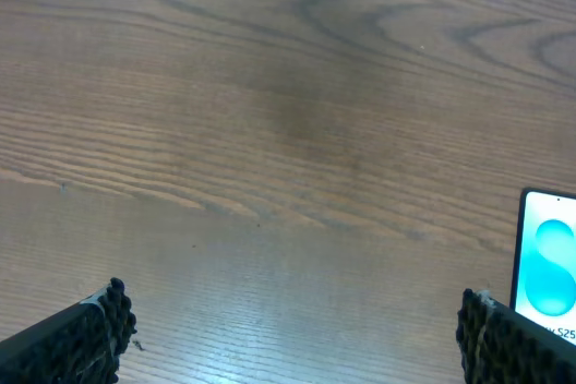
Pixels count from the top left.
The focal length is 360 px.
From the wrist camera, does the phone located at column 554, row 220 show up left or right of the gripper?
right
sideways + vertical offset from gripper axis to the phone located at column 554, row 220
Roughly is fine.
right: 281 millimetres and down: 129 millimetres
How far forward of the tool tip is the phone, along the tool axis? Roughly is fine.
258 millimetres
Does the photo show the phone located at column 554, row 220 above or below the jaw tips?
above
